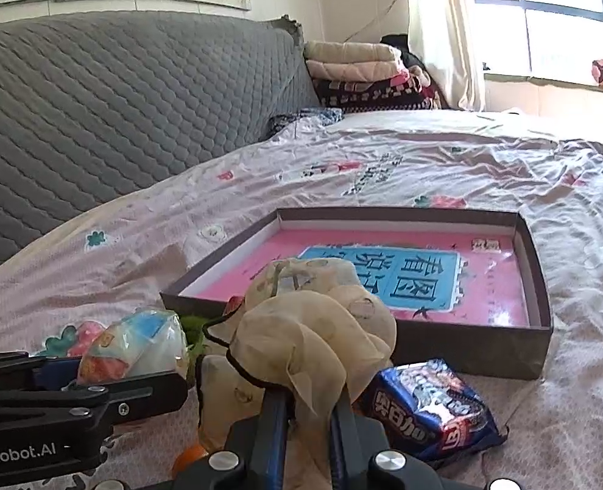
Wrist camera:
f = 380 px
Input: For this image, determine the depth of the spot at pixel (480, 431).
Output: Roughly 14.3 centimeters.
Input: Which is nearer to the camera, would you say: the spot at pixel (442, 76) or the spot at pixel (425, 454)?
Output: The spot at pixel (425, 454).
Input: Depth reading at the spot at pixel (544, 396)?
Output: Roughly 17.3 centimeters.
Input: Please give distance of the spot at pixel (442, 76) from the spot at pixel (373, 110).
Output: Roughly 83.3 centimeters.
Input: Tell me the distance from the viewpoint to the spot at pixel (229, 478).
Output: Roughly 6.5 centimeters.
